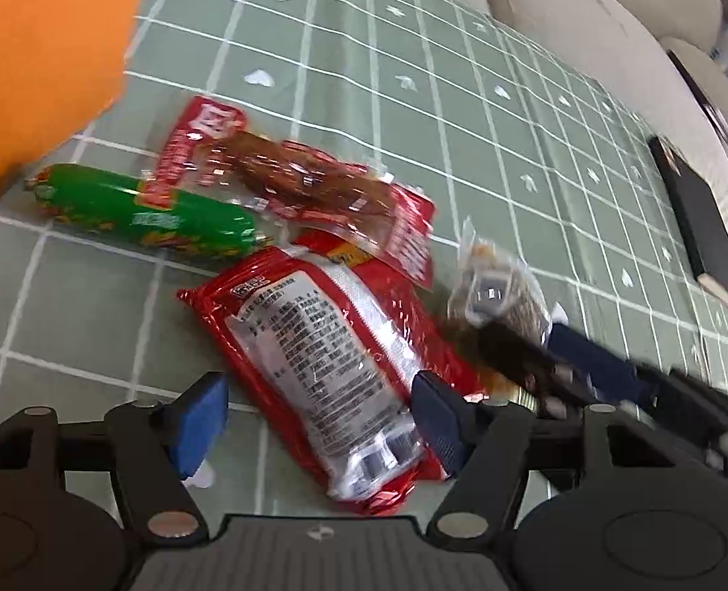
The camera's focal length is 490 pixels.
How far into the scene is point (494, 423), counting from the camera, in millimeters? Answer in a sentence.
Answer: Point (494, 423) is at a depth of 95 millimeters.
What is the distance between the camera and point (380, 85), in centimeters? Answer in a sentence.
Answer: Looking through the camera, point (380, 85) is about 28.6 centimeters away.
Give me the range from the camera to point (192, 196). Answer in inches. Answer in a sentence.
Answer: Point (192, 196) is at a depth of 6.6 inches.
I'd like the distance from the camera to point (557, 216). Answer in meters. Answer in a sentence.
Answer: The z-distance from the camera to point (557, 216) is 0.316 meters.
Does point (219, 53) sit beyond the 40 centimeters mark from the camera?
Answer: No
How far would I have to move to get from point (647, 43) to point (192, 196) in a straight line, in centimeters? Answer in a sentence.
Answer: A straight line from point (647, 43) to point (192, 196) would be 99.5 centimeters long.
